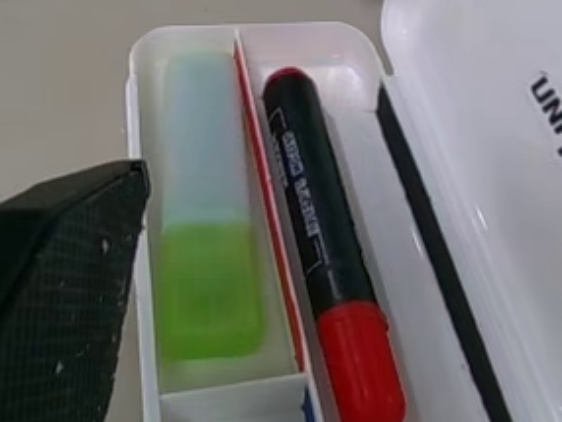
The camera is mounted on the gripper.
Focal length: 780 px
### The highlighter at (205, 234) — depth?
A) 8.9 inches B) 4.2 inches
A

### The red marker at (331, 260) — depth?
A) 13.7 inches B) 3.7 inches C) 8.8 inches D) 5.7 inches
C

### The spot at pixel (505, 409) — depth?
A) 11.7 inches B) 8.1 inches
B

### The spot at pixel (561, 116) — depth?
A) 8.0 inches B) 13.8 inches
A

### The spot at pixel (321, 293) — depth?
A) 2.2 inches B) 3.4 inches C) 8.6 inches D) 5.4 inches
C

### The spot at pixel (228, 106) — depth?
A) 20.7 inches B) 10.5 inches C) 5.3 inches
B

